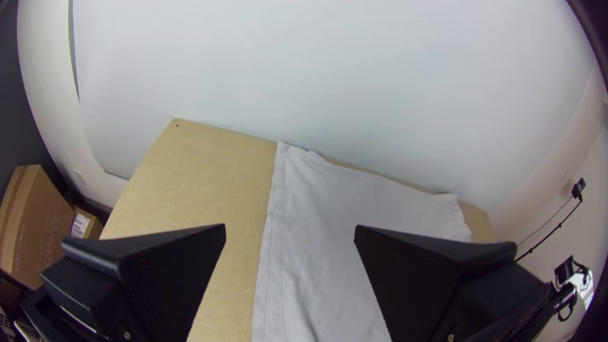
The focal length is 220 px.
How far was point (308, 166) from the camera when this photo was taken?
0.504 m

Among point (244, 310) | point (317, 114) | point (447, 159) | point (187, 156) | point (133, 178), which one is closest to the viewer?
point (244, 310)

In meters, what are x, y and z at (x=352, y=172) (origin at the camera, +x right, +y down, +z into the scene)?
(0.158, -0.002, 0.543)

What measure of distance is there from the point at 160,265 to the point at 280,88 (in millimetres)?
440

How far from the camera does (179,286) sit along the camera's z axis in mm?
61

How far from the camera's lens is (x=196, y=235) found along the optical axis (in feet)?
0.246

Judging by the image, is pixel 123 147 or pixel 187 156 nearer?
pixel 187 156

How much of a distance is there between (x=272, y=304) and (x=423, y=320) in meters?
0.291

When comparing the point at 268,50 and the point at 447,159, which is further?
the point at 447,159

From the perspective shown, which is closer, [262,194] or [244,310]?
[244,310]

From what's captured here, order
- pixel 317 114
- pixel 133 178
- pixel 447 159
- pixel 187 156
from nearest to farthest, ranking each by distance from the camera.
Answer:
pixel 133 178 < pixel 187 156 < pixel 317 114 < pixel 447 159

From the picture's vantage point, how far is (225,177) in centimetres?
41.7

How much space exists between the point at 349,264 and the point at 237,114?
0.402m

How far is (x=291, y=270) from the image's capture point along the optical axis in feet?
1.091

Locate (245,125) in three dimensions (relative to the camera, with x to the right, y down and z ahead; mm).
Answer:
(-107, -116, 510)

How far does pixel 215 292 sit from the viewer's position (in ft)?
0.896

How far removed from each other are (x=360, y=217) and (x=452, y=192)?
1.702ft

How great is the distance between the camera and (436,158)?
1.835ft

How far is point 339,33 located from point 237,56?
0.204 metres

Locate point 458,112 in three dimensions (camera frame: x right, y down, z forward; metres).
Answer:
(0.447, -0.162, 0.436)

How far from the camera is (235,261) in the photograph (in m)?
0.316

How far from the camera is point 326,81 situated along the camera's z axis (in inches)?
16.68

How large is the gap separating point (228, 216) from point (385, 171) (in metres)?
0.469
